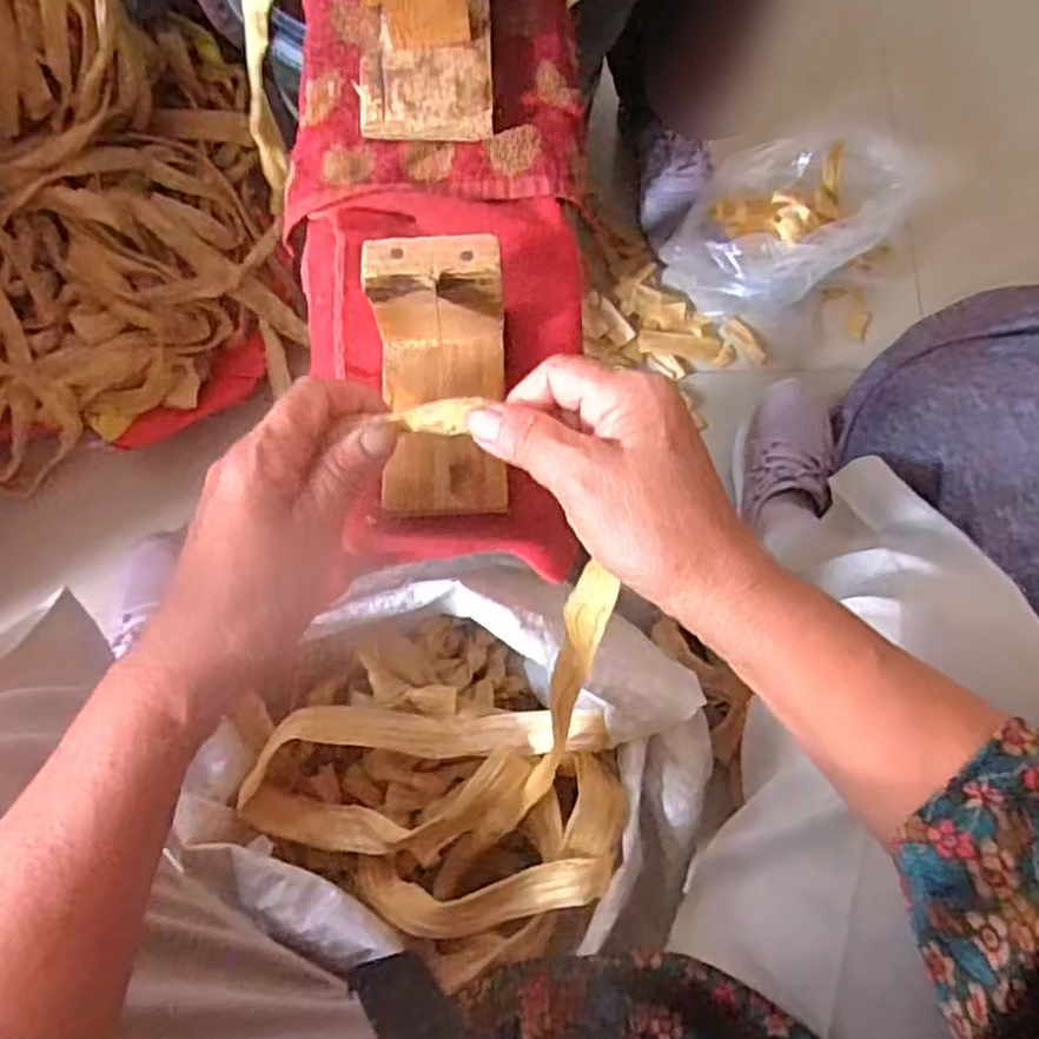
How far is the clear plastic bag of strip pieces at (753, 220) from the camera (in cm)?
86.5
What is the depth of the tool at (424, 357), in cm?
37.8
